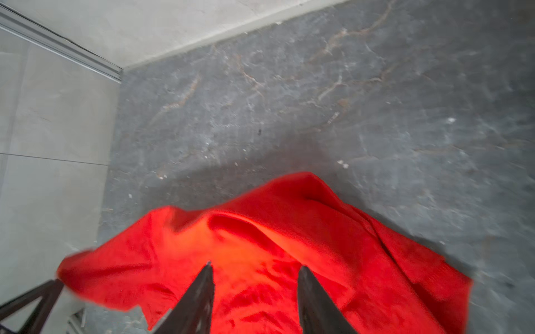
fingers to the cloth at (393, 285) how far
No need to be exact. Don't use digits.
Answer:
Eighteen centimetres
